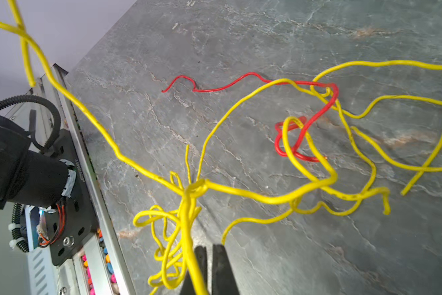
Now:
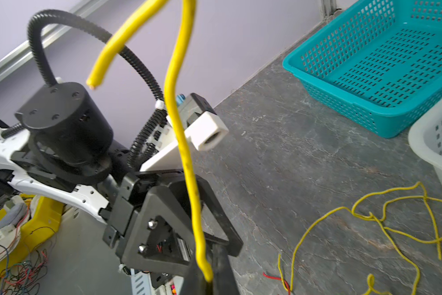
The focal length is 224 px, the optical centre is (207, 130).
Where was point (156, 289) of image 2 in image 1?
[60, 267]
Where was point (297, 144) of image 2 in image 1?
[251, 22]
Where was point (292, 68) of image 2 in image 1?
out of view
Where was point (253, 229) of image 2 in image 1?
[192, 155]
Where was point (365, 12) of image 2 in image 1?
out of view
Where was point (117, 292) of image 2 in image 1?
[10, 279]
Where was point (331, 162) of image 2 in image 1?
[302, 35]
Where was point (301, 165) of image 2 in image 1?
[258, 49]
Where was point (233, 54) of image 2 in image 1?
out of view
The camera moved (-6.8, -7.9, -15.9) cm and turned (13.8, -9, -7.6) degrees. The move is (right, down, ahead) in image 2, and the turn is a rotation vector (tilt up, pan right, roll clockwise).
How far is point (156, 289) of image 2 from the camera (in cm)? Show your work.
Same point in image 1: (60, 267)
Lens distortion: small, but non-square pixels can throw off triangulation
Estimated depth: about 42.1 cm
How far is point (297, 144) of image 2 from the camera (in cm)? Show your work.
Same point in image 1: (251, 22)
Lens distortion: small, but non-square pixels can throw off triangulation
Estimated depth: about 47.4 cm
